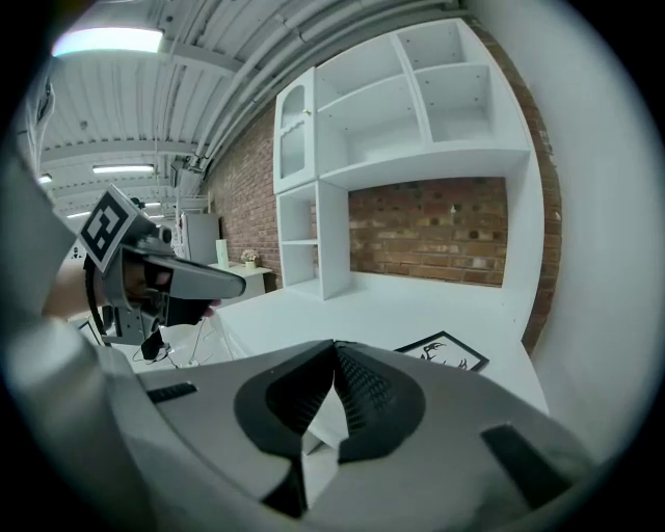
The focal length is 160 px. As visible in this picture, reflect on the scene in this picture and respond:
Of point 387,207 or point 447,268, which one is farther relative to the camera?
point 387,207

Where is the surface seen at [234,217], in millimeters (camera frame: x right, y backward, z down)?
(-1311, -1863, -578)

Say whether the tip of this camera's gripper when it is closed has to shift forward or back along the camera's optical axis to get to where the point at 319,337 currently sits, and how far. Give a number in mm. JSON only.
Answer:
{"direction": "forward", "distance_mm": 312}

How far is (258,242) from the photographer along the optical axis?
5.090ft

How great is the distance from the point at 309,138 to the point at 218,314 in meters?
0.822

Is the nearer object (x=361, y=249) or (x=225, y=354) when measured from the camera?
(x=361, y=249)

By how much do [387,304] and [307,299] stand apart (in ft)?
1.121

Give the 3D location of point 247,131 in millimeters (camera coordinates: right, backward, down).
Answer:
(-1030, -1448, -1581)

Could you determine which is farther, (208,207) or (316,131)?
(208,207)

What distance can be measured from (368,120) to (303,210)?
576 mm

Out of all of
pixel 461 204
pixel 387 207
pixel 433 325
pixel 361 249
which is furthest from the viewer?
pixel 361 249

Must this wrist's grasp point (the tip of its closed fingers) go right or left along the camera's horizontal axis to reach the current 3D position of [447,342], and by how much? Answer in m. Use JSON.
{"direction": "right", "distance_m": 0.307}

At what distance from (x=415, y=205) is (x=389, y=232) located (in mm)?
181

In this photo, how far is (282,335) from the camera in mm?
431

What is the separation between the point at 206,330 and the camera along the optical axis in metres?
1.526

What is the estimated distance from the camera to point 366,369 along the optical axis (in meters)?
0.074

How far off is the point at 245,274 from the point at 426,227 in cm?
136.8

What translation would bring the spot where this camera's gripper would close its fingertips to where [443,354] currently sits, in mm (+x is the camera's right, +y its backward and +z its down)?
(269, -185, 170)

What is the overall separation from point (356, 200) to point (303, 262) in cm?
46.6

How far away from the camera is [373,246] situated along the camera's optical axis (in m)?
0.817

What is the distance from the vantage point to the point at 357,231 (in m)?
0.856

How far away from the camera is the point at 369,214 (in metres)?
0.802

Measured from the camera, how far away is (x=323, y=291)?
0.660 meters

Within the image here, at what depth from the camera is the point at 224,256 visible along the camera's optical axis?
152.9 centimetres

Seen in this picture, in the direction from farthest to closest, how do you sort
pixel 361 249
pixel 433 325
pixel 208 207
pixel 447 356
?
pixel 208 207
pixel 361 249
pixel 433 325
pixel 447 356

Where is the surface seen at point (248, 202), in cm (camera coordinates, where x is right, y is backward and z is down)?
(-92.7, -156.5, -65.3)

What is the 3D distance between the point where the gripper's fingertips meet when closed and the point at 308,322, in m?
0.427
